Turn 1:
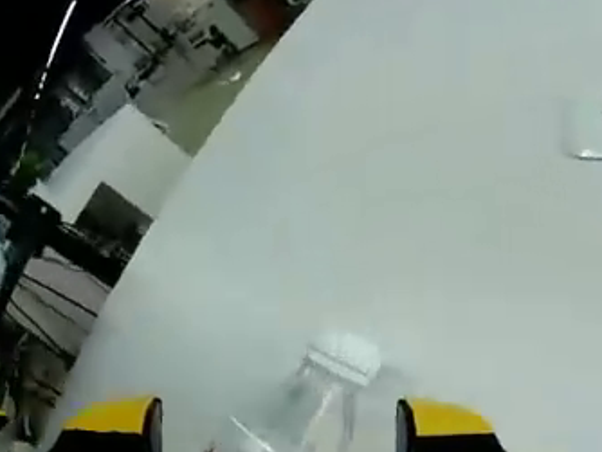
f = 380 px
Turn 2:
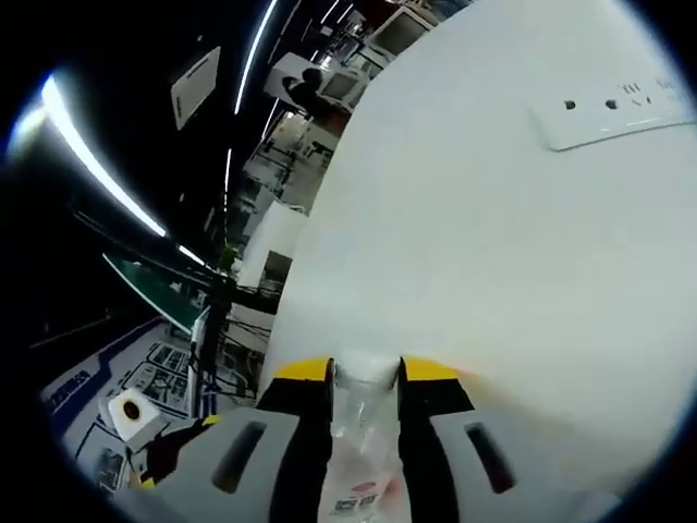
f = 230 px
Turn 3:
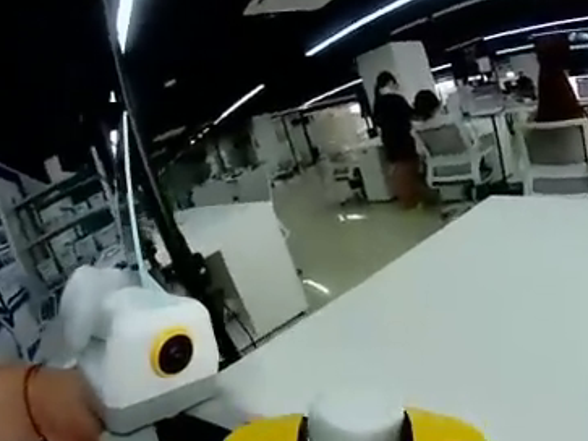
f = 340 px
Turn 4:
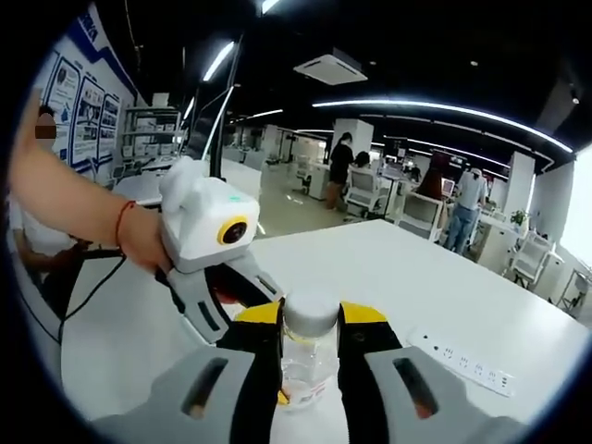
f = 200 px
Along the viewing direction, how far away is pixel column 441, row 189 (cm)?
It's about 162.5 cm away.

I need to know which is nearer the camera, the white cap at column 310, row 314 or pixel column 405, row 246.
The closer one is the white cap at column 310, row 314.

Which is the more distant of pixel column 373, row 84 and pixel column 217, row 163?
Pixel column 373, row 84 is more distant.

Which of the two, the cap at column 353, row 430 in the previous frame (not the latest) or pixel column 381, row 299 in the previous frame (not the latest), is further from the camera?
That would be pixel column 381, row 299 in the previous frame (not the latest).

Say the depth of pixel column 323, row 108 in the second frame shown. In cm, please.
That's 269.7 cm.

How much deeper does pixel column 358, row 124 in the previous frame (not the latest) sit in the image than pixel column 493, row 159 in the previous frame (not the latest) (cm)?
Roughly 231.3 cm.

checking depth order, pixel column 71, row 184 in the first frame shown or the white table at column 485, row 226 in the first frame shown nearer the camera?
Going with the white table at column 485, row 226 in the first frame shown.

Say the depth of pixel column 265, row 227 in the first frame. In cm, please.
It's roughly 30.5 cm from the lens.

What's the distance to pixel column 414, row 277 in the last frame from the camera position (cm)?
45.7 cm.

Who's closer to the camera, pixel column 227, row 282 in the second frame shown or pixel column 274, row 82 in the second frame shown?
Pixel column 227, row 282 in the second frame shown, I think.

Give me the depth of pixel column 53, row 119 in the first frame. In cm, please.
I'd estimate 401.3 cm.

